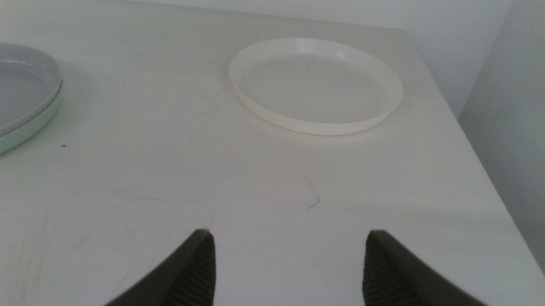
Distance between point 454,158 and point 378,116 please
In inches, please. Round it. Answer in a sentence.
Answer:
Measured in 3D, the distance from point 454,158 to point 378,116 is 3 inches.
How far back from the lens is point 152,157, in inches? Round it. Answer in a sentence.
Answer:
Looking through the camera, point 152,157 is about 13 inches away.
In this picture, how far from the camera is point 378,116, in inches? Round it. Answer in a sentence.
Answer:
From where the picture was taken, point 378,116 is about 15 inches away.
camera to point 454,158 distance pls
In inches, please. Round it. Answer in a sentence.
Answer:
Seen from the camera, point 454,158 lies at a depth of 14 inches.
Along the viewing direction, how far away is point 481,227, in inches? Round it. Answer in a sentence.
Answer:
From the lens, point 481,227 is about 12 inches away.
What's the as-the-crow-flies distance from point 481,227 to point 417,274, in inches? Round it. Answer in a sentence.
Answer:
From point 481,227 to point 417,274 it is 10 inches.
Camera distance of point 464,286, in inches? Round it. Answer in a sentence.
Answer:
Point 464,286 sits 10 inches from the camera.
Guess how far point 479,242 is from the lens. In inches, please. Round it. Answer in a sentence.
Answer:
The z-distance from the camera to point 479,242 is 11 inches.
